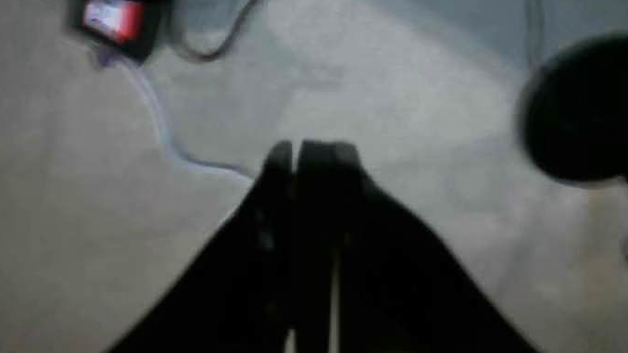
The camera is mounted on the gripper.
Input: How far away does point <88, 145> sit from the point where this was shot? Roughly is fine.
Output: 36 cm.
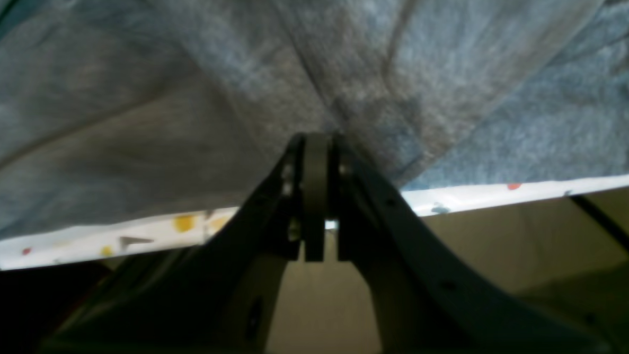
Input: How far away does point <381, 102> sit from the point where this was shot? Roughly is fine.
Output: 14 cm.
